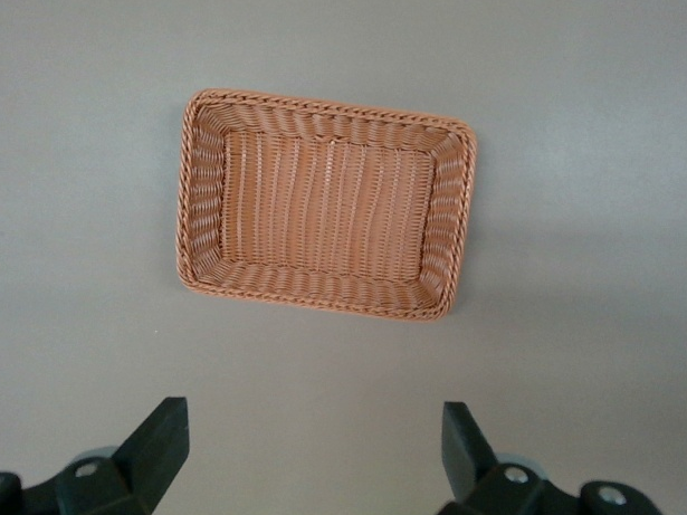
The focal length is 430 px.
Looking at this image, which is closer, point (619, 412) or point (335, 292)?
point (335, 292)

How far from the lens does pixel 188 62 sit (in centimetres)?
55.4

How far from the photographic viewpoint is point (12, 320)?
61.1 centimetres

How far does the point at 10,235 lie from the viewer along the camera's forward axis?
0.59 metres

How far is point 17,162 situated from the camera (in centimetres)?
57.7

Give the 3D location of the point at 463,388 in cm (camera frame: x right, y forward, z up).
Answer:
(17.1, 61.5, -18.7)

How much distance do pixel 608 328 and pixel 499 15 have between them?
1.451 feet

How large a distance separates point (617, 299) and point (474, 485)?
59.0 centimetres

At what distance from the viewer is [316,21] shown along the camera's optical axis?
54.4 cm

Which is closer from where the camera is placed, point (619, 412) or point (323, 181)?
point (323, 181)

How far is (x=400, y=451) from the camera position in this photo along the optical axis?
633 millimetres

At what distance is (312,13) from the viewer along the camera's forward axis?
542mm

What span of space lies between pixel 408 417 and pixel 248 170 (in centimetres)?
41.3

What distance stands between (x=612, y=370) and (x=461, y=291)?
248mm

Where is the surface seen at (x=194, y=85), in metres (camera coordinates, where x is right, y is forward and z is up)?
(-0.192, 0.558, 0.222)

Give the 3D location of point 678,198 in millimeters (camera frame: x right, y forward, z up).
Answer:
(444, 569, 78)

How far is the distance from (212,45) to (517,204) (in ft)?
1.46

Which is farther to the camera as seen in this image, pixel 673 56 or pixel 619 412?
pixel 619 412

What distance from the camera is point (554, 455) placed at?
0.63 m

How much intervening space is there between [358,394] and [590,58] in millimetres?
540

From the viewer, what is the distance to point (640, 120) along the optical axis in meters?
0.55
